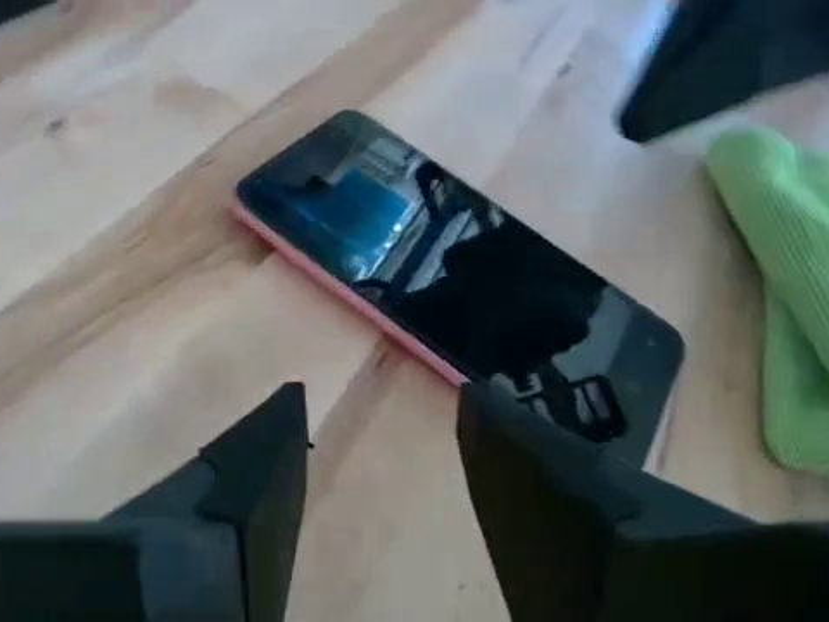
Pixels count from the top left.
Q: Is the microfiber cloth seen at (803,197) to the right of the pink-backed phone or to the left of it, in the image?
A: right
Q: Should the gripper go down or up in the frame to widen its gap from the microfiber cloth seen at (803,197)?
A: down
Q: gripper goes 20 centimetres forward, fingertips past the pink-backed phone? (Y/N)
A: Y
